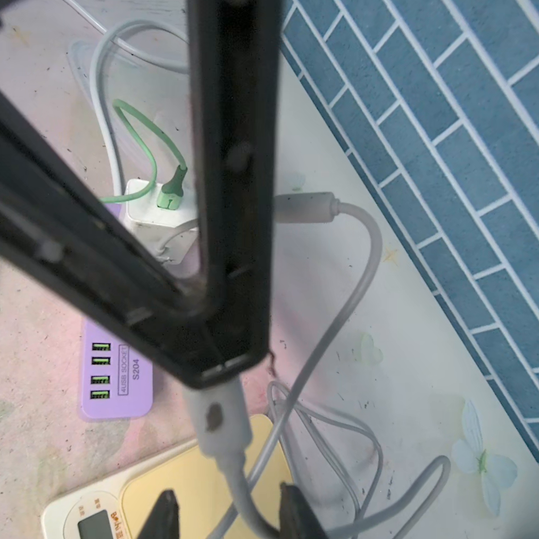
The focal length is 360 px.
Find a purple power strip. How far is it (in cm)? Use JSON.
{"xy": [114, 368], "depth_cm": 26.1}
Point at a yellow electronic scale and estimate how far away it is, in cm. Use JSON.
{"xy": [93, 521], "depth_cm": 23.6}
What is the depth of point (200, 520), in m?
0.249
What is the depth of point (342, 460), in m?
0.354
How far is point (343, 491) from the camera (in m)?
0.344
